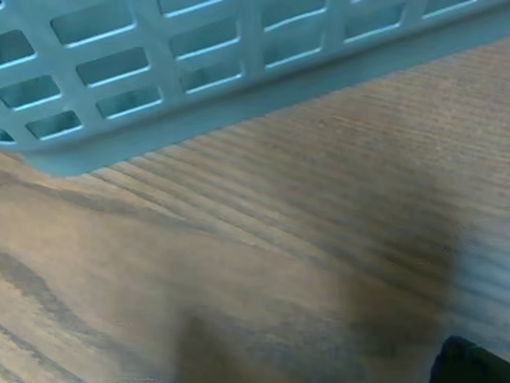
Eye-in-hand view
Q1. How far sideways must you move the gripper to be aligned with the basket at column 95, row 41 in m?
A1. left by 0.034

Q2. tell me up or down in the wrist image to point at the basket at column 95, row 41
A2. up

